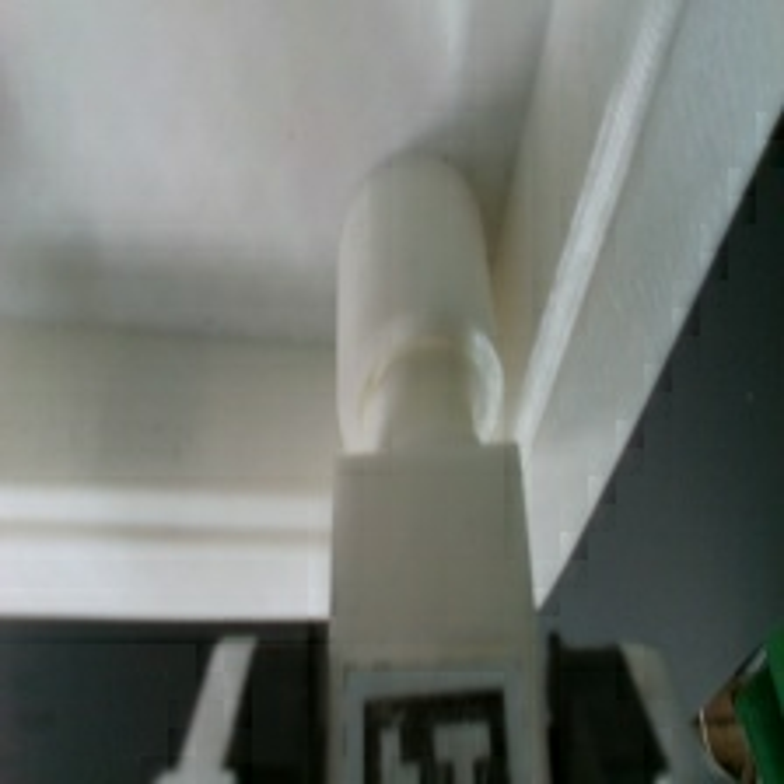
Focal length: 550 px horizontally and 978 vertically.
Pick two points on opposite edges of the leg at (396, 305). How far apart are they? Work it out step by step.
True size: about 2.9 cm
Edges: (341, 309), (487, 300)
Size in the image = sqrt((487 - 341)^2 + (309 - 300)^2) = 146 px
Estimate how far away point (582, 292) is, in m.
0.100
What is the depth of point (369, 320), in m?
0.105
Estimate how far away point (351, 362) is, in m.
0.106
